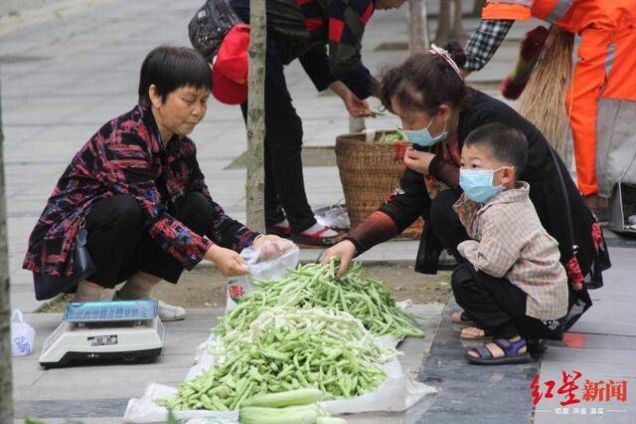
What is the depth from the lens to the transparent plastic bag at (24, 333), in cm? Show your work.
Edge pixels: (17, 309), (18, 357)
Real size across the line of sight ≈ 17.5 cm
Size in the image = sqrt((18 - 17)^2 + (357 - 309)^2) = 48 px
Focal length ≈ 2240 px
Depth = focal length * real size / size in the image = 2240 * 17.5 / 48 = 816.7 cm
